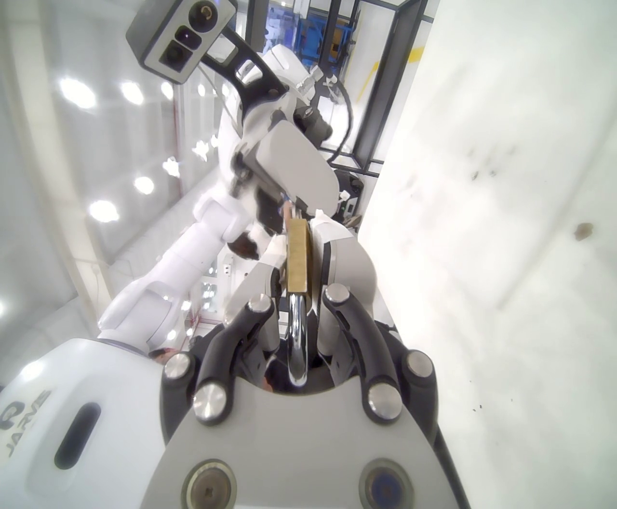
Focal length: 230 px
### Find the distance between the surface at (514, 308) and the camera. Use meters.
0.20 meters

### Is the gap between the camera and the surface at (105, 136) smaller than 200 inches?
yes

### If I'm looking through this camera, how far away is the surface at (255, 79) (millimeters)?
205 millimeters

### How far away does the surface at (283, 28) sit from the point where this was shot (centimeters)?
345 centimeters

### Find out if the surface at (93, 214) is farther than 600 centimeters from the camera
no

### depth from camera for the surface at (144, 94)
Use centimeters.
373 centimeters

